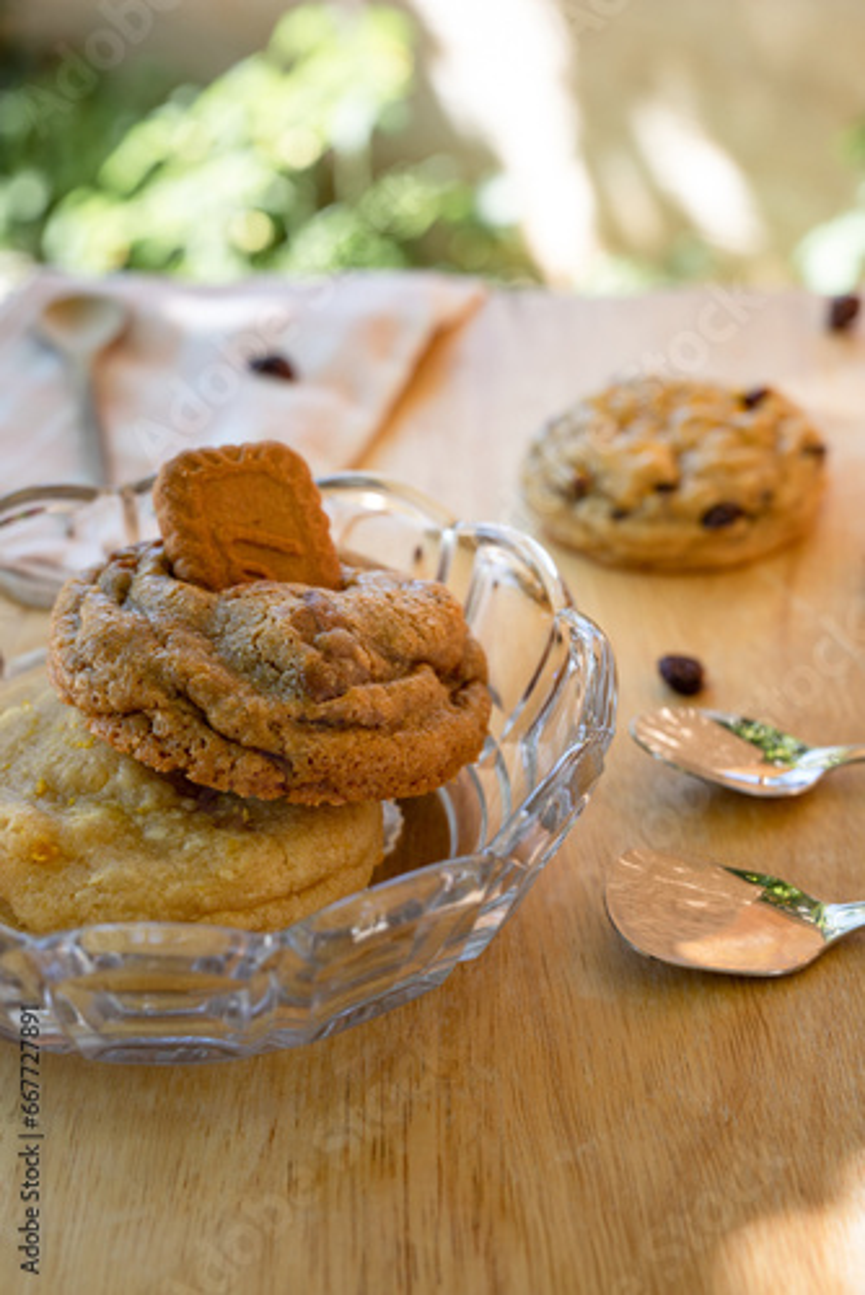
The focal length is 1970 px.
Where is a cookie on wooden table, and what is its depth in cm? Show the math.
Position in the image: (677, 475)
Endpoints: (524, 480), (824, 470)
Size in the image = sqrt((824 - 524)^2 + (480 - 470)^2) = 300 px
True size: about 9.1 cm
Depth = focal length * true size / size in the image = 1970 * 9.1 / 300 = 59.8 cm
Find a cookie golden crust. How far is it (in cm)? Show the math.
Position in the image: (273, 679)
Endpoints: (55, 648), (485, 710)
Size in the image = sqrt((485 - 55)^2 + (710 - 648)^2) = 434 px
True size: about 9.6 cm
Depth = focal length * true size / size in the image = 1970 * 9.6 / 434 = 43.6 cm
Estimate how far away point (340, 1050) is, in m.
0.437
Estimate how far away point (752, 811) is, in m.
0.497
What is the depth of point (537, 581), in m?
0.506
